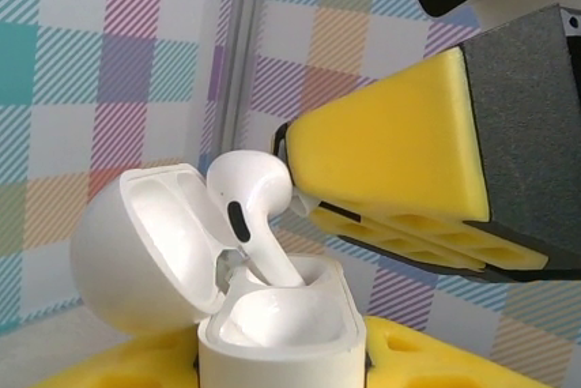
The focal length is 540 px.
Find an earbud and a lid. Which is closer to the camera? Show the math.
Earbud: pixel (248, 181), depth ≈ 9.3 cm
Lid: pixel (150, 238), depth ≈ 5.8 cm
Compare the depths: 5.8 < 9.3
Closer: lid
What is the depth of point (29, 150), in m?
0.606
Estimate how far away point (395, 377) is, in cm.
6.5
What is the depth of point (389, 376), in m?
0.065
